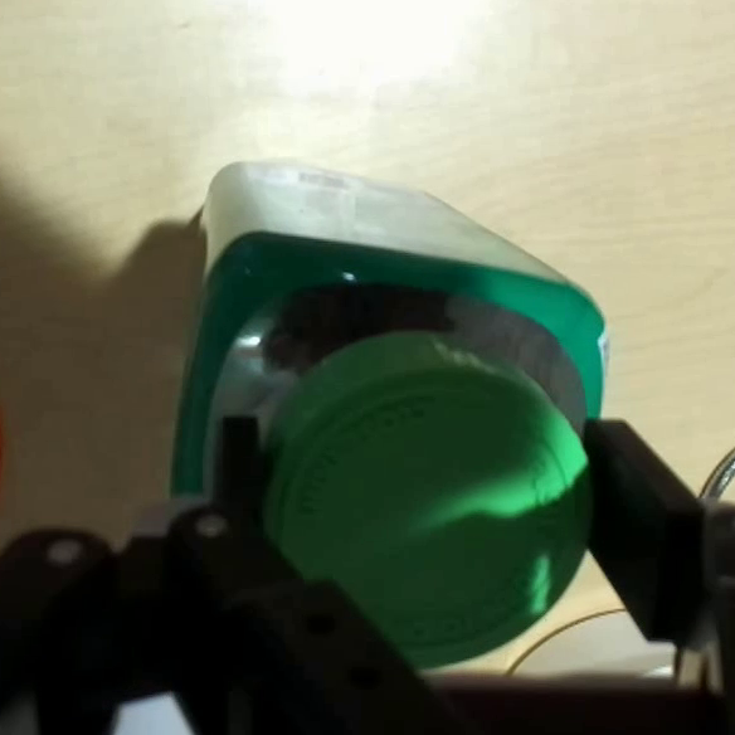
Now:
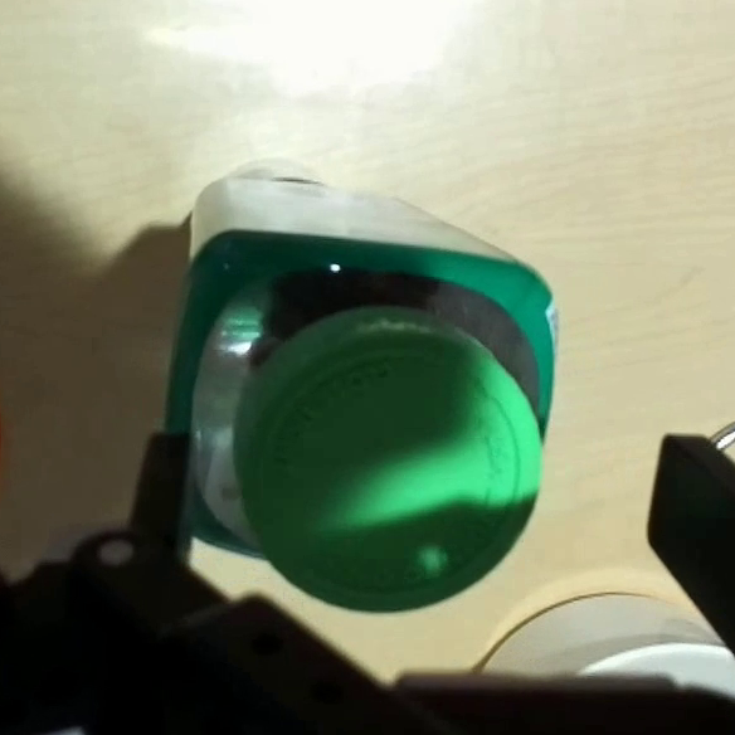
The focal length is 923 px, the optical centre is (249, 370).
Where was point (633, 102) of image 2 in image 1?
[652, 99]
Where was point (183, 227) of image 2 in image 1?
[192, 227]
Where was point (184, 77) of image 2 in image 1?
[189, 76]
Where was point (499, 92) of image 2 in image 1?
[512, 89]
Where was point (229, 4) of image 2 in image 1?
[235, 1]
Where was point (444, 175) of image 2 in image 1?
[457, 175]
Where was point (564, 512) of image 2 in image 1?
hidden
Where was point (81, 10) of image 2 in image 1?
[83, 8]
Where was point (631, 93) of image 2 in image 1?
[649, 90]
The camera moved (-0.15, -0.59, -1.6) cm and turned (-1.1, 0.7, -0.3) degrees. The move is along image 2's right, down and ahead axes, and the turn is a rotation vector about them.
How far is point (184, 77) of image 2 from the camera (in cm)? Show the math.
Match in image 1: (189, 76)
Lens distortion: small
Without the rotation = (189, 76) rotated by (1.1, -0.7, 0.3) degrees = (179, 56)
Parallax in y = 56 - 77 = -21 px
Pixels from centre = 56 - 370 = -314 px
Depth = (focal length * move down - pixels from centre * move ahead) / parallax = (923 * (-0.59) - (-314) * (-1.6)) / (-21) = (-544.57 - 502.4) / (-21) = -1046.97 / (-21) = 49.9 cm
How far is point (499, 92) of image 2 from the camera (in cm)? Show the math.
Match in image 1: (512, 89)
Lens distortion: small
Without the rotation = (512, 89) rotated by (1.1, -0.7, 0.3) degrees = (503, 72)
Parallax in y = 72 - 92 = -20 px
Pixels from centre = 72 - 370 = -298 px
Depth = (focal length * move down - pixels from centre * move ahead) / parallax = (923 * (-0.59) - (-298) * (-1.6)) / (-20) = (-544.57 - 476.8) / (-20) = -1021.37 / (-20) = 51.1 cm
